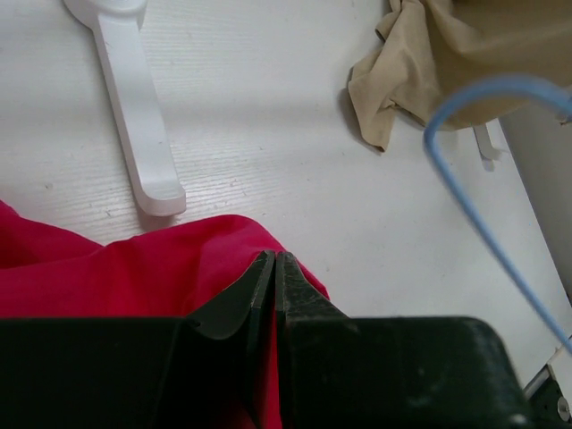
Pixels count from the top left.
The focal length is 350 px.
> Is point column 217, row 113 located more distant from the camera compared to point column 75, row 297? Yes or no?
Yes
> What's the depth of point column 5, row 214 in this frame? I need it in mm. Tell me briefly.
Its depth is about 206mm.
> Depth reading at point column 22, row 95? I need it in mm. Tell me briefly.
Point column 22, row 95 sits about 241mm away.
> Between point column 113, row 138 and point column 217, row 113, how far is it? I need it in mm. Tell me briefly.
About 93mm.
> closer one? point column 399, row 186 / point column 113, row 138
Tell me briefly.
Going with point column 113, row 138.
> Find the depth of point column 469, row 79. I need it in mm. Tell me briefly.
Looks like 463mm.
> Point column 469, row 79 to point column 22, row 95, how far? I need it in mm. Tell me briefly.
Roughly 492mm.
